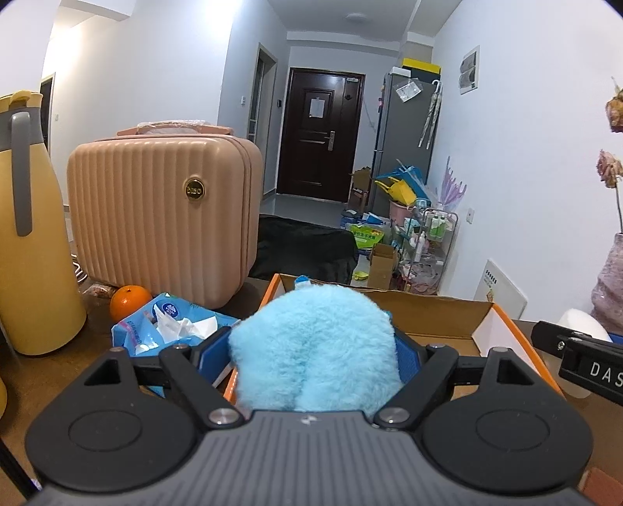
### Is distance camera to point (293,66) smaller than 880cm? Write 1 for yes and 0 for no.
1

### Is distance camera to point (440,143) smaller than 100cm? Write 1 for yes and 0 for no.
0

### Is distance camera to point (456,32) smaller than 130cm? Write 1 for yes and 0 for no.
0

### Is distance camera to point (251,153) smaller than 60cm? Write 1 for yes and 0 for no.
1

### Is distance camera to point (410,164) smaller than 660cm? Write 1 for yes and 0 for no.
1

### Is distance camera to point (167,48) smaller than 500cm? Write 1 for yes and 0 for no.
1

